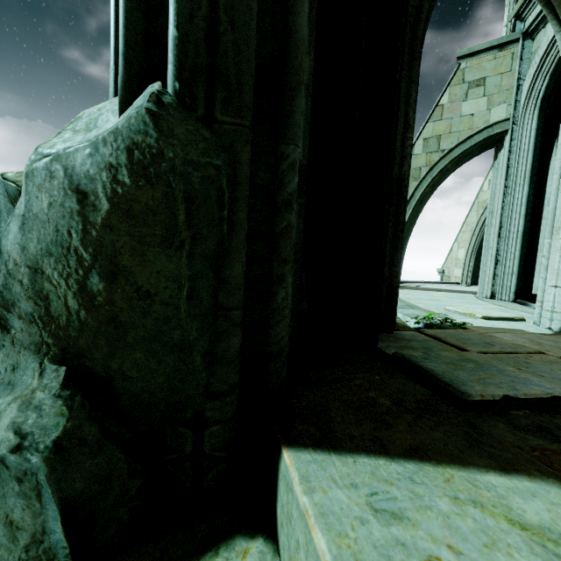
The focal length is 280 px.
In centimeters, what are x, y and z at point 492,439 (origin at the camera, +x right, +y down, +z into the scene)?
(78, 59, 104)

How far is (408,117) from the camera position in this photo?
295 cm

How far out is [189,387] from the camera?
1037 mm

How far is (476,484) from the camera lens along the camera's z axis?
806mm

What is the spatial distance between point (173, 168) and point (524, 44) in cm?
1014

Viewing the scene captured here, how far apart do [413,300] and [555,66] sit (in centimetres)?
590

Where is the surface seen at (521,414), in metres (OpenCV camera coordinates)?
(1.42, 0.79, 1.66)

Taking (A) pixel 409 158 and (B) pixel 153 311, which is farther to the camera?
(A) pixel 409 158

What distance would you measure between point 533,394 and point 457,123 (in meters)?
8.43

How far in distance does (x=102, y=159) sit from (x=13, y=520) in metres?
1.15

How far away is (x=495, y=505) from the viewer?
0.74m

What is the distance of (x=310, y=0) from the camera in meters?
1.38

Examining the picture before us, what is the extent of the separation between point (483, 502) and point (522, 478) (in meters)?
0.22

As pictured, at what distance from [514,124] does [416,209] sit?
2.85 metres

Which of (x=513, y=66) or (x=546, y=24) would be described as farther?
(x=513, y=66)

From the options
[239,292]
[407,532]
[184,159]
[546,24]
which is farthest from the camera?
[546,24]

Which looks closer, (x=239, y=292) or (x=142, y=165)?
(x=142, y=165)

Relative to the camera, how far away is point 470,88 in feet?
24.5

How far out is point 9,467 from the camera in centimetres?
86

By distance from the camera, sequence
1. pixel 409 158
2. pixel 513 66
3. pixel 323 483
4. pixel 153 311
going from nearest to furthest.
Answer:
pixel 323 483 → pixel 153 311 → pixel 409 158 → pixel 513 66

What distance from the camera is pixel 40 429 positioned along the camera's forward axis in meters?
0.89

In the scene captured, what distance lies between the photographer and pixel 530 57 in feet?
22.1

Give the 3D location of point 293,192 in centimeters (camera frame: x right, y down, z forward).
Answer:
(5, -38, 120)
